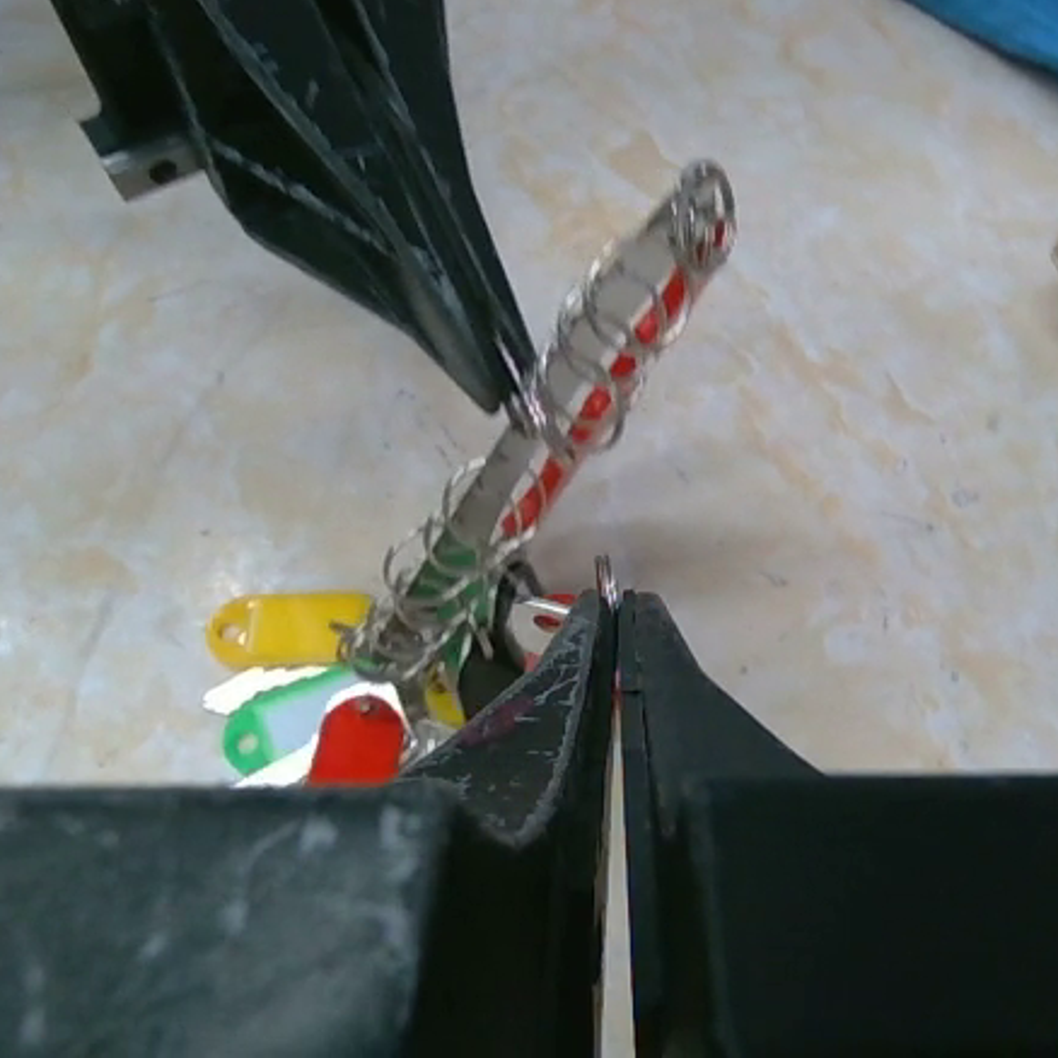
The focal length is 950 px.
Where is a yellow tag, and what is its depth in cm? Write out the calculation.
Pixel: (259, 629)
Endpoints: (288, 596), (291, 666)
Size in the image = sqrt((291 - 288)**2 + (666 - 596)**2) = 70 px
True size ~ 2.0 cm
Distance from the camera = focal length * true size / size in the image = 950 * 2.0 / 70 = 27.1 cm
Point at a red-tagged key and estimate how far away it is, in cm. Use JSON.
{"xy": [356, 754], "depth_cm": 23.8}
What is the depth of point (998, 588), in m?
0.32
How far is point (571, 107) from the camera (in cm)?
40.3
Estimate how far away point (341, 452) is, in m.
0.30
